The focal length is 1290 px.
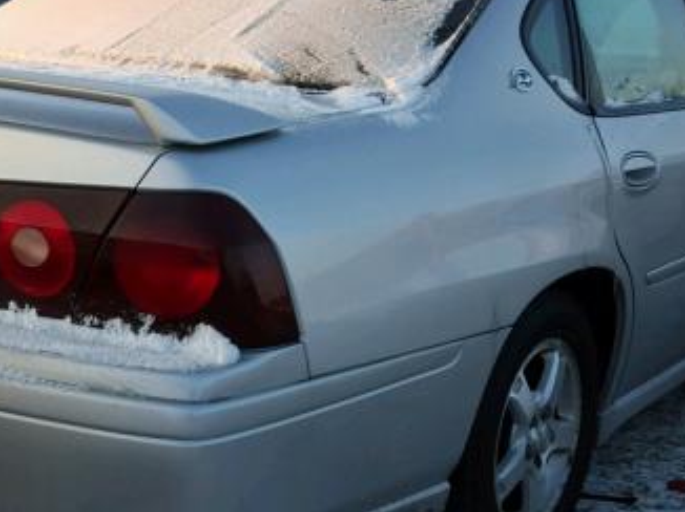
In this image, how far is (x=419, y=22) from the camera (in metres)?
2.92

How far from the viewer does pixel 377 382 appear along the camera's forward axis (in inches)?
92.9

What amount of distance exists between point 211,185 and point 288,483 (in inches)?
20.9

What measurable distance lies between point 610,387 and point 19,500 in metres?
1.69

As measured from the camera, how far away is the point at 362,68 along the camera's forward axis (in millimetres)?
2795

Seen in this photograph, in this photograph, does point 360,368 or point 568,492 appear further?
point 568,492

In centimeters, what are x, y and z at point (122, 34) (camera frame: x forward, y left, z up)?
(311, 53, 54)

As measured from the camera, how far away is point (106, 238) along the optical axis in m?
2.18

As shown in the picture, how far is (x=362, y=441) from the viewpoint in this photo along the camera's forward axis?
235 centimetres

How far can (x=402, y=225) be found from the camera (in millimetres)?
2423

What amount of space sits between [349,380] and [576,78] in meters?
1.21

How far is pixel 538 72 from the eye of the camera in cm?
300

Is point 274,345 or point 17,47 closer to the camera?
point 274,345

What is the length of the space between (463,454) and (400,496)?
23 centimetres

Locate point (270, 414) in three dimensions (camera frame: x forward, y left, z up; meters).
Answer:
(2.16, 0.12, -0.27)

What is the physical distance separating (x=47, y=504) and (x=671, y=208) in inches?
75.2

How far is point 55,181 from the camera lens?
2.23m

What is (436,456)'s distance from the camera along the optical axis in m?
2.56

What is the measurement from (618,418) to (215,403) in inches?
64.7

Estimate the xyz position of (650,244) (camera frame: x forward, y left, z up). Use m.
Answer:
(3.32, -0.77, 0.03)

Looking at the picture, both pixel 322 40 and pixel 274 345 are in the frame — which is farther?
pixel 322 40
